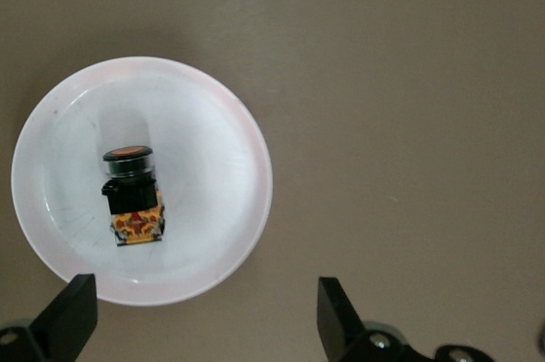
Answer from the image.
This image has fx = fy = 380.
Operator: In the gripper frame, what is the left/right and up/down move toward the orange switch @ 131,192?
Robot: 0.060 m to the left; 0.020 m up
Operator: Distance from the jaw tips to the orange switch @ 131,192 along the approach axis?
Robot: about 0.097 m
